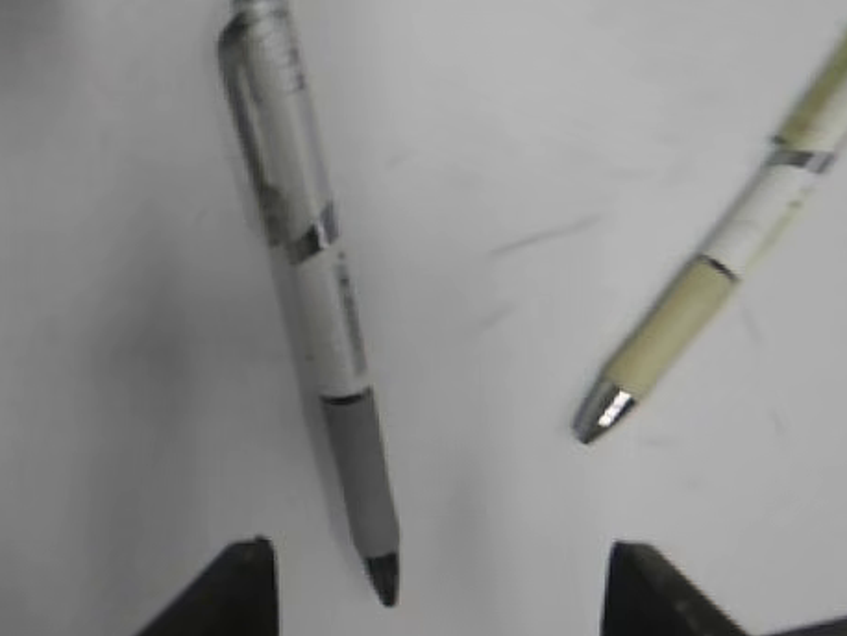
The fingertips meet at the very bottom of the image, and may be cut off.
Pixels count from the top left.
left or right of the jaws: the grey-white pen seen at 311,287 Left.
How far would the fingers have to move in a straight line to touch the beige pen seen at 744,222? 6.2 inches.
Looking down the gripper's axis, how far ahead of the tips is the grey-white pen seen at 311,287? 3.6 inches.
Robot, how far up or down in your own frame do you need to shift to line up with the grey-white pen seen at 311,287? Up 0.8 inches.
